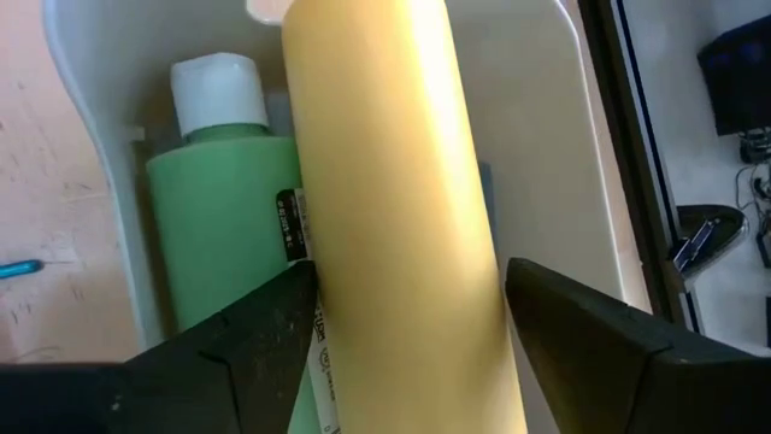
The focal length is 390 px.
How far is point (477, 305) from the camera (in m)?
0.093
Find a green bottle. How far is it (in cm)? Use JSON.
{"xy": [223, 206], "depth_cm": 9.9}
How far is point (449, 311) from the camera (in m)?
0.090
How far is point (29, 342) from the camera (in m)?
0.123
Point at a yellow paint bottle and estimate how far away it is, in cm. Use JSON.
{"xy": [386, 157], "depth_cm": 9.0}
